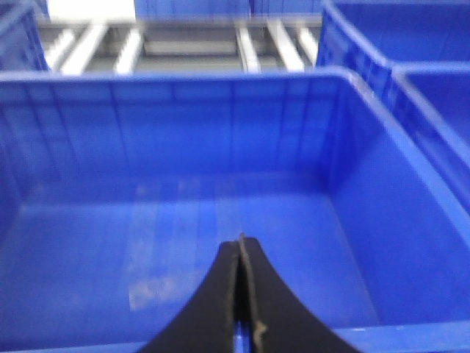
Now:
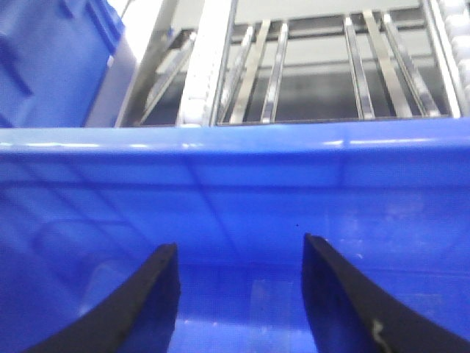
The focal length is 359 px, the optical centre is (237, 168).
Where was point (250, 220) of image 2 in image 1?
[136, 130]
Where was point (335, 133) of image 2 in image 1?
[169, 74]
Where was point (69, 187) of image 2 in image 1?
[44, 105]
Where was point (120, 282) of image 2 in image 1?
[52, 193]
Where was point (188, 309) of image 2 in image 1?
[97, 202]
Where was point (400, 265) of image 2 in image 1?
[213, 167]
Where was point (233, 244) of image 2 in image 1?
[127, 156]
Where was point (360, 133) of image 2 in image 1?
[178, 74]
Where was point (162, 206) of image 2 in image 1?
[92, 120]
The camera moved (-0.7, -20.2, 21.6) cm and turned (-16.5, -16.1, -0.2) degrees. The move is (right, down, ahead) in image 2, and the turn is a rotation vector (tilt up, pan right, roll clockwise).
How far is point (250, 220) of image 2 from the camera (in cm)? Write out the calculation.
In image 1: (136, 130)
Lens distortion: small
With the camera's turn undone = (136, 130) rotated by (16.5, 16.1, 0.2) degrees = (237, 22)
Shift in y = 22 - 220 = -198 px
Pixels from centre = 22 - 168 = -146 px
Depth = (focal length · move down - pixels from centre · move ahead) / shift = (359 · (-20.2) - (-146) · 21.6) / (-198) = (-7251.8 - (-3153.6)) / (-198) = -4098.2 / (-198) = 20.7 cm
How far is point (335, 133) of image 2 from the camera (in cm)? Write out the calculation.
In image 1: (169, 74)
Lens distortion: small
With the camera's turn undone = (169, 74) rotated by (16.5, 16.1, 0.2) degrees = (270, -47)
Shift in y = -47 - 133 = -180 px
Pixels from centre = -47 - 168 = -215 px
Depth = (focal length · move down - pixels from centre · move ahead) / shift = (359 · (-20.2) - (-215) · 21.6) / (-180) = (-7251.8 - (-4644)) / (-180) = -2607.8 / (-180) = 14.5 cm
